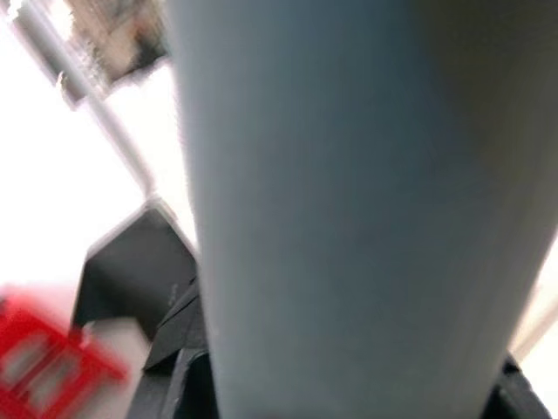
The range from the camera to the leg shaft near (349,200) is five centimetres.
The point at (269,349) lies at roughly six centimetres from the camera.
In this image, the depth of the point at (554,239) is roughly six centimetres.
